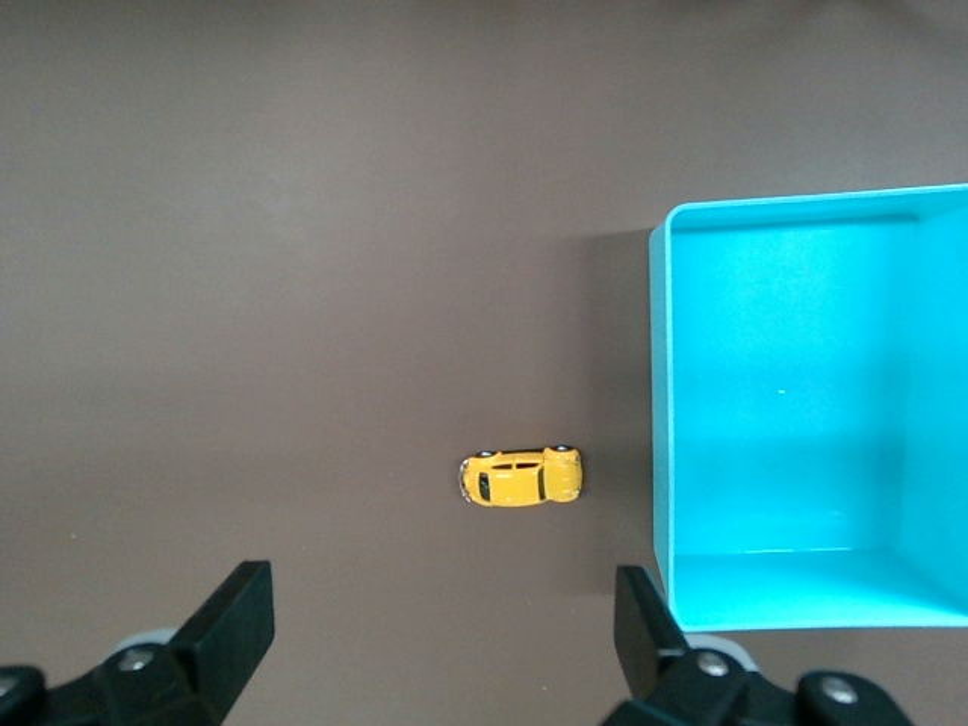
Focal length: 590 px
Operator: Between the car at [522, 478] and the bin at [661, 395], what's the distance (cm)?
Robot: 13.8
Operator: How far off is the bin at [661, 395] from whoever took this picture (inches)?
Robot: 17.8
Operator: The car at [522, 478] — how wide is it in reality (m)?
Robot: 0.047
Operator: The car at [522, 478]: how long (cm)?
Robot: 10.9
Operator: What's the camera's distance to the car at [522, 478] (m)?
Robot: 0.502
